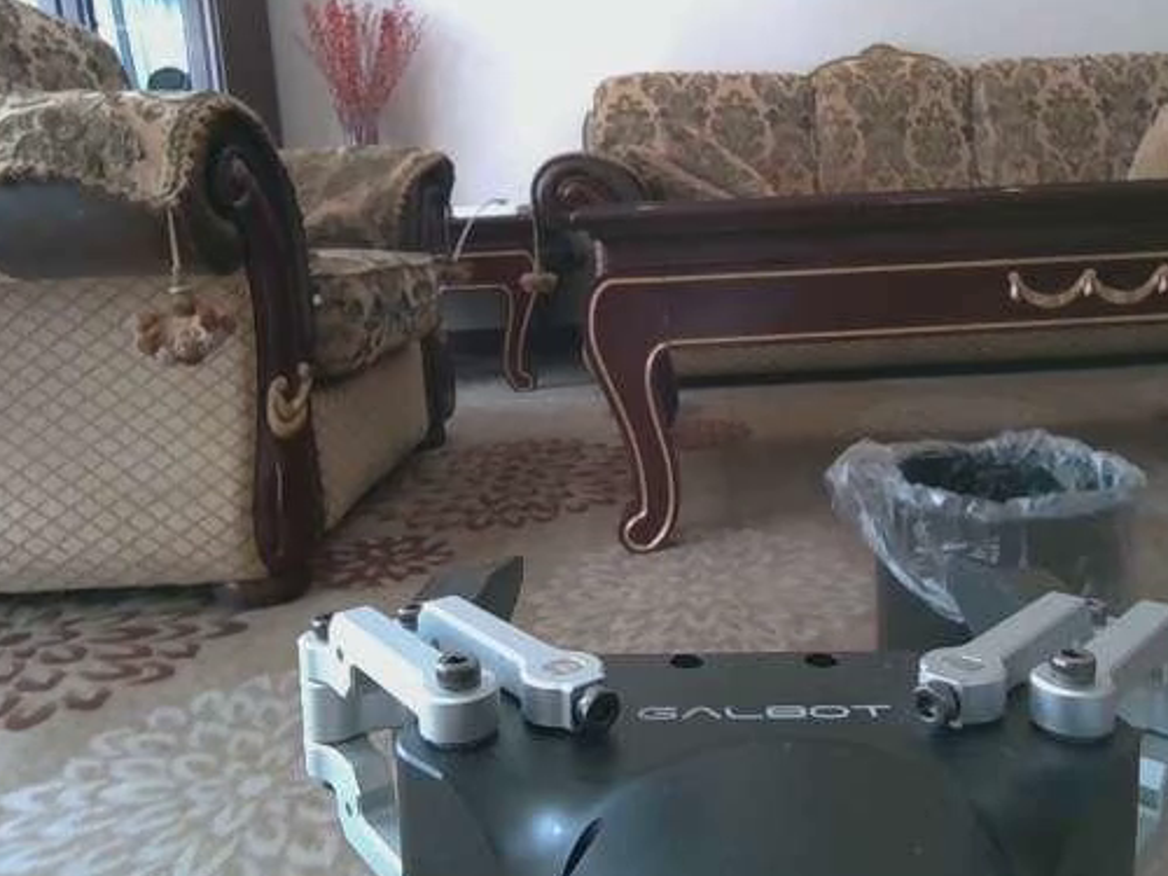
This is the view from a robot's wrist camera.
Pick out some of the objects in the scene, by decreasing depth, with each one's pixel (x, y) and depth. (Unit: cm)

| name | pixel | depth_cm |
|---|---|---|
| wooden side table | [498, 253] | 257.5 |
| black trash can | [963, 538] | 71.1 |

